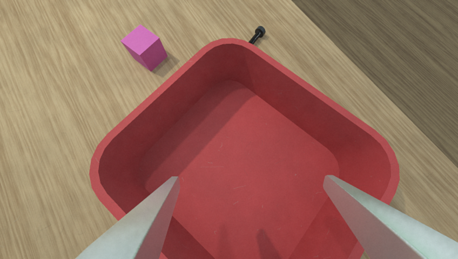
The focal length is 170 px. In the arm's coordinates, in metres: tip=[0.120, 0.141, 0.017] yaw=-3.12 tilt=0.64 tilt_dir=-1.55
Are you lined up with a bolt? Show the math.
Bolt: pixel (258, 34)
Where the gripper would land if lowered straight down: (240, 180)
Offset right in the image ≈ 0.033 m
Offset up in the image ≈ 0.212 m
Image right, in the arm's axes = (cos(yaw), sin(yaw)) = (cos(-3.12), sin(-3.12)) = (-1.000, -0.022)
Image up, in the arm's axes = (-sin(yaw), cos(yaw)) = (0.022, -1.000)
Move = offset right * image right + offset up * image up = 0.033 * (-1.000, -0.022) + 0.212 * (0.022, -1.000) = (-0.028, -0.213) m
New position = tip + move = (0.120, 0.141) + (-0.028, -0.213) = (0.092, -0.072) m
Length of the move = sqrt((-0.028)^2 + (-0.213)^2) = 0.215 m
Lined up (within 0.02 m)? 0.215 >= 0.02, so no
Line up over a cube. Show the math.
Cube: pixel (145, 47)
Where the gripper would land if lowered straight down: (240, 180)
Offset right in the image ≈ -0.120 m
Offset up in the image ≈ 0.165 m
Image right, in the arm's axes = (cos(yaw), sin(yaw)) = (cos(-3.12), sin(-3.12)) = (-1.000, -0.022)
Image up, in the arm's axes = (-sin(yaw), cos(yaw)) = (0.022, -1.000)
Move = offset right * image right + offset up * image up = -0.120 * (-1.000, -0.022) + 0.165 * (0.022, -1.000) = (0.124, -0.162) m
New position = tip + move = (0.120, 0.141) + (0.124, -0.162) = (0.244, -0.021) m
Length of the move = sqrt(0.124^2 + (-0.162)^2) = 0.204 m
Lined up to begin with (within 0.02 m)? 0.204 >= 0.02, so no
